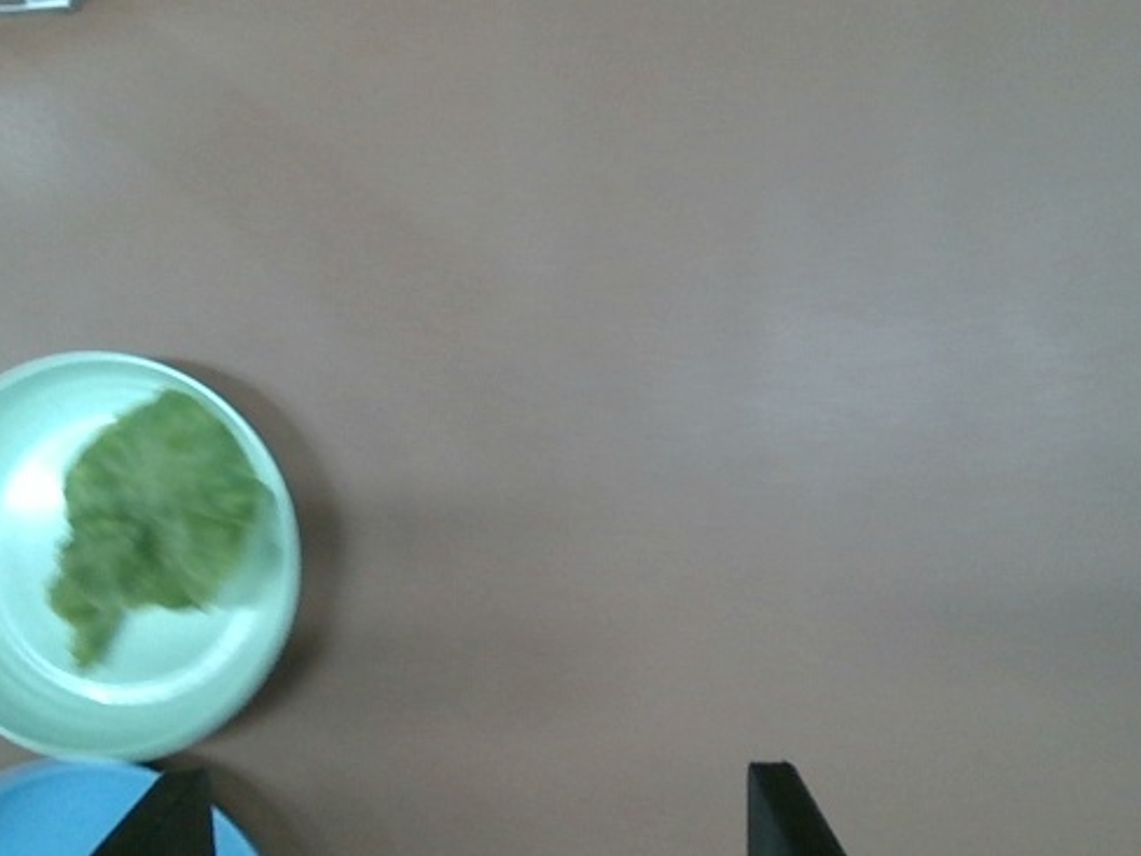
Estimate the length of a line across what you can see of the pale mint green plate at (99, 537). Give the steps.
Physical span ≈ 19.6 cm
Edges: (89, 757), (108, 353)
Span in the image = √((108 - 89)² + (757 - 353)²) = 404 px
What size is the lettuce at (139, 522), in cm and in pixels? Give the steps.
Physical span ≈ 10.6 cm
Edges: (59, 564), (251, 466)
Span in the image = √((251 - 59)² + (564 - 466)²) = 216 px
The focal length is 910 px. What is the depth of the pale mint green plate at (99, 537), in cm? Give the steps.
Depth = focal length × physical span / span in the image = 910 × 19.6 / 404 = 44.1 cm
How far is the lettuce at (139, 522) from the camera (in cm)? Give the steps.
Depth = focal length × physical span / span in the image = 910 × 10.6 / 216 = 44.7 cm
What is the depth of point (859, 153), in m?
0.442
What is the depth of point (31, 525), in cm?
46.1
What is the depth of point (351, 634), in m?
0.455
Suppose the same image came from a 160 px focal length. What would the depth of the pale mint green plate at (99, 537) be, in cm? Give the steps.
Depth = focal length × physical span / span in the image = 160 × 19.6 / 404 = 7.8 cm
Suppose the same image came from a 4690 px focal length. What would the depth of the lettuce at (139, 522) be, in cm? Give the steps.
Depth = focal length × physical span / span in the image = 4690 × 10.6 / 216 = 230.2 cm
